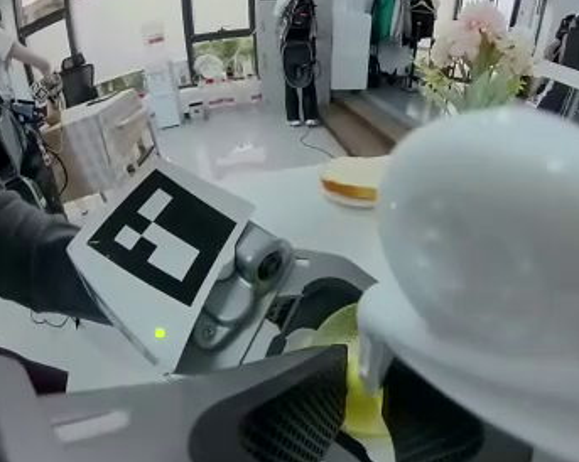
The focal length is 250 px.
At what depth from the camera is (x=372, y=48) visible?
2899 mm

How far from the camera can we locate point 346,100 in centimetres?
299.9

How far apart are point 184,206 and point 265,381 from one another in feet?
0.313

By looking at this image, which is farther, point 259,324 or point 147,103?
point 147,103

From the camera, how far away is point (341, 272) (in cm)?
18.4

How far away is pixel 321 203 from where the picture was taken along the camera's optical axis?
404 millimetres

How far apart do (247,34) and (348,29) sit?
4.695ft

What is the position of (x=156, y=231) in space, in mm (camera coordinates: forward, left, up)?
(121, 63, -1)

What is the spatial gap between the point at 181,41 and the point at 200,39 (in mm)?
256

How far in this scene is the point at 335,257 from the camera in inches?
7.57

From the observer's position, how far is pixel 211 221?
0.137 meters

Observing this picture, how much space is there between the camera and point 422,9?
2438 millimetres

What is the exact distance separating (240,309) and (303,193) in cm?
31.8

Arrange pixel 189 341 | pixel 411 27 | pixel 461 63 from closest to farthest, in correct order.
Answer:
pixel 189 341, pixel 461 63, pixel 411 27

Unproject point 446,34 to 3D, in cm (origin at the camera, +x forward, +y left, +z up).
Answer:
(24.3, -19.1, 27.1)

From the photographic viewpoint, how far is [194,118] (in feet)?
11.308

